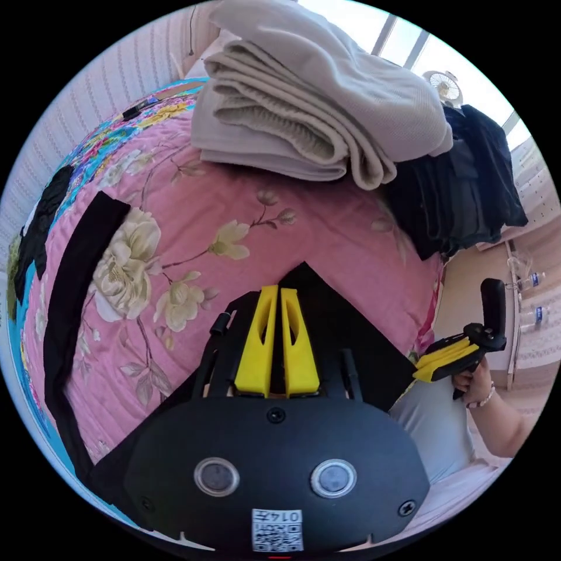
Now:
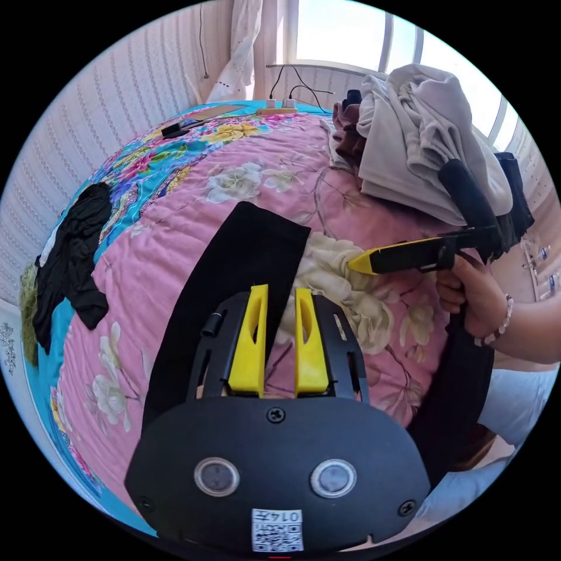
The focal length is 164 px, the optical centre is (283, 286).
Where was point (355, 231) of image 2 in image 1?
[163, 203]
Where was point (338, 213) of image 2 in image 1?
[162, 186]
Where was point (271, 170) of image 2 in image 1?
[141, 155]
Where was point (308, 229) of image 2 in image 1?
[129, 206]
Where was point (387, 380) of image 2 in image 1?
[135, 351]
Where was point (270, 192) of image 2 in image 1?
[125, 177]
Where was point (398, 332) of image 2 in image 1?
[151, 307]
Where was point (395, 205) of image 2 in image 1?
[243, 167]
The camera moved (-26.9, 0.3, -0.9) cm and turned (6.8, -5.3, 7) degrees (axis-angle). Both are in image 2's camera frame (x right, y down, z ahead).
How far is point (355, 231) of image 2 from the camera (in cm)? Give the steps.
In image 1: (163, 203)
Lens distortion: too large to triangulate
Depth by eye ≈ 21.3 cm
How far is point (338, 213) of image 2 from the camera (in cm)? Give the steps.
In image 1: (162, 186)
Lens distortion: too large to triangulate
Depth by eye ≈ 22.3 cm
